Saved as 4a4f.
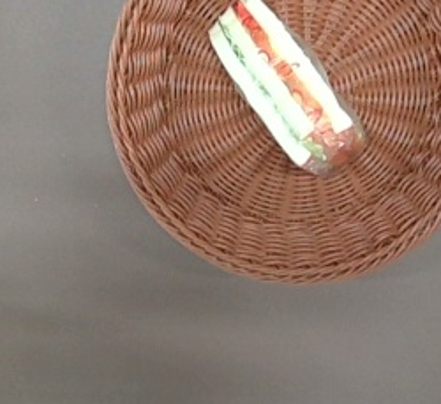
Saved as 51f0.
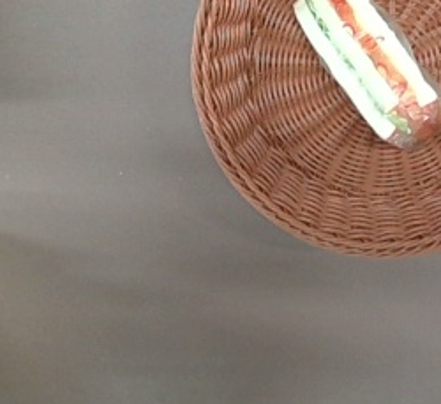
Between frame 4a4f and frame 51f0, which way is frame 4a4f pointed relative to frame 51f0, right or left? right
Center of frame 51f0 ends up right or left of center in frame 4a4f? left
